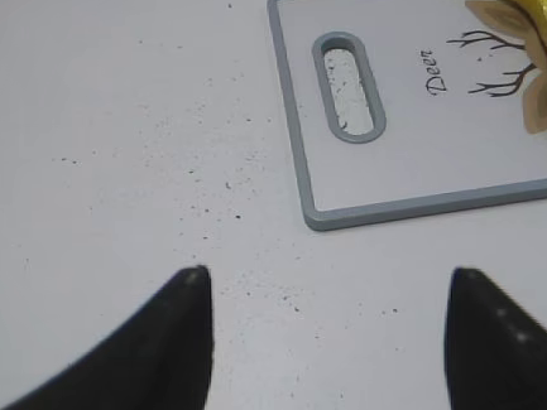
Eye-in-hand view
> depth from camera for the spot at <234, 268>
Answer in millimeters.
Approximately 363 mm
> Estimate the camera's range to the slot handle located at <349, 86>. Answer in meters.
Approximately 0.427 m
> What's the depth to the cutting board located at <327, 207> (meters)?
Approximately 0.373 m
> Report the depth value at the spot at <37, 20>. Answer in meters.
Approximately 0.489 m
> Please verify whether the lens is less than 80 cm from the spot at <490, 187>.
Yes
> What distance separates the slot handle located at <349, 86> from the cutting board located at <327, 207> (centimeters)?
Approximately 10.2 cm
